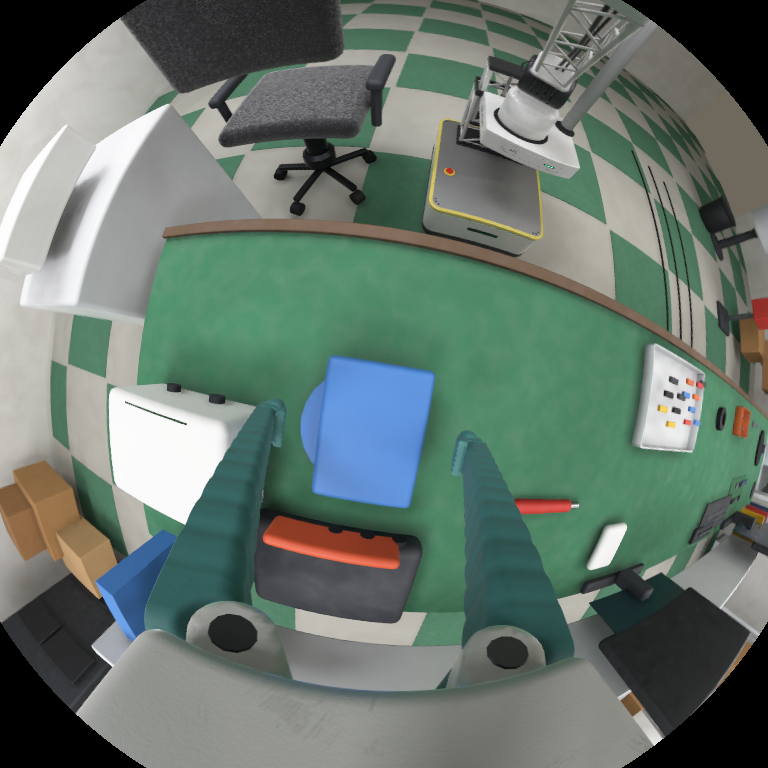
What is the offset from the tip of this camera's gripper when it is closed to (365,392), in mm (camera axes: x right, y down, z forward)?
(-6, -48, 18)

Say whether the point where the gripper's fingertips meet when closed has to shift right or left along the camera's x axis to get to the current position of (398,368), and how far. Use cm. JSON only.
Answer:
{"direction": "right", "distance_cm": 3.2}

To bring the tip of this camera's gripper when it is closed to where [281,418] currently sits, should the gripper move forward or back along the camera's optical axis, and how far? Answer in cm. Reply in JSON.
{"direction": "back", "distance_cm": 4.6}

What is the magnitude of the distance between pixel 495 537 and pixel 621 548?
0.83 m

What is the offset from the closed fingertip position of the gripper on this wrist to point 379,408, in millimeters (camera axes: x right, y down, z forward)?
(10, -30, 19)

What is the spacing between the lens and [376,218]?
1161 millimetres

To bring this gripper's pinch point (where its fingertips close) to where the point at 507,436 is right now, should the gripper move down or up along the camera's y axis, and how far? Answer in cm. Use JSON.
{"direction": "down", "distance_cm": 3.3}

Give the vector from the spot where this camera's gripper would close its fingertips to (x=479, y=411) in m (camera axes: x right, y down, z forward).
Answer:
(0.173, -0.013, 0.132)

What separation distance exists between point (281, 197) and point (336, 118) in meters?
0.74

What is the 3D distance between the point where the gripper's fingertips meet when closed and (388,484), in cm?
7.3

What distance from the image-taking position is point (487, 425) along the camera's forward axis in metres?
0.43

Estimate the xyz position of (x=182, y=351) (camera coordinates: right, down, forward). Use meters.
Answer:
(-0.385, -0.062, 0.419)

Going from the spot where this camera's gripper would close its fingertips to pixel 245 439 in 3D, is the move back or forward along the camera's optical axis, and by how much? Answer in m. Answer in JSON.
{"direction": "back", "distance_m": 0.145}

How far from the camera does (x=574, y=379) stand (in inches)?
16.85

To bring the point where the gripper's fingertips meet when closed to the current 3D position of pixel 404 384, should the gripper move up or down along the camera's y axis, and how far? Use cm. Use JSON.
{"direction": "up", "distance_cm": 5.8}

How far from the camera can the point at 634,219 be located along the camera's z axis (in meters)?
1.16

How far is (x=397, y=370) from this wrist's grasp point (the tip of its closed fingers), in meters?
0.08

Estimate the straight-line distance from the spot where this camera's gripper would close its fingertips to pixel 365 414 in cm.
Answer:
3.0

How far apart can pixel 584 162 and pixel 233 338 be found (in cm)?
245.1

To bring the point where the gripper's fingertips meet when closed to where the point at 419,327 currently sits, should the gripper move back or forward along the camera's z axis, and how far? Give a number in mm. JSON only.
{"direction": "forward", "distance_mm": 124}
